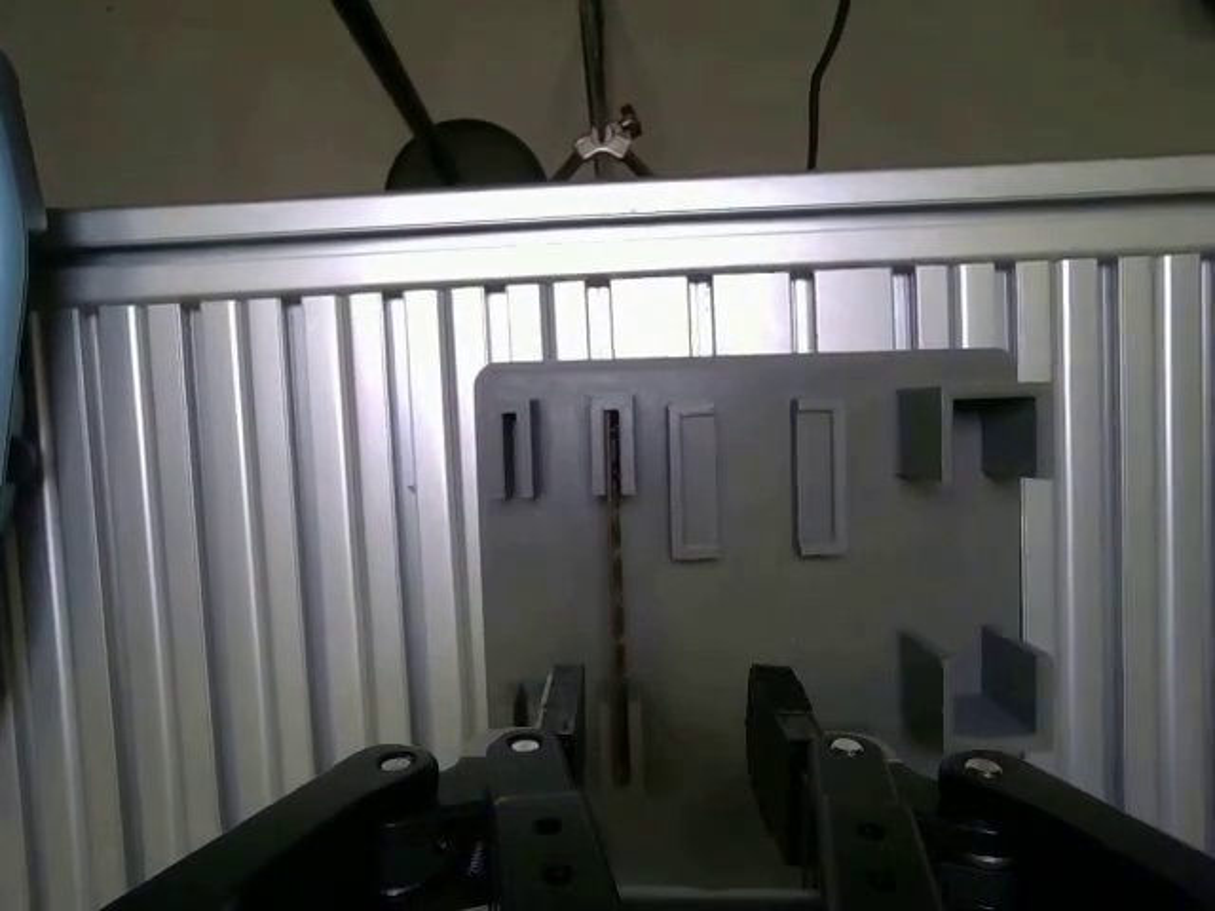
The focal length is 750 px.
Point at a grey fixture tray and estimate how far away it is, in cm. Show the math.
Position in the image: (821, 513)
Edge pixels: (484, 629), (1018, 611)
Size in pixels = √((1018 - 484)² + (629 - 611)²) = 534 px
Real size ≈ 20.6 cm
Depth = focal length · real size / size in pixels = 750 · 20.6 / 534 = 28.9 cm
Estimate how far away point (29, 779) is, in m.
0.298
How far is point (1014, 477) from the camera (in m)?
0.287
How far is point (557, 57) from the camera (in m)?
1.068
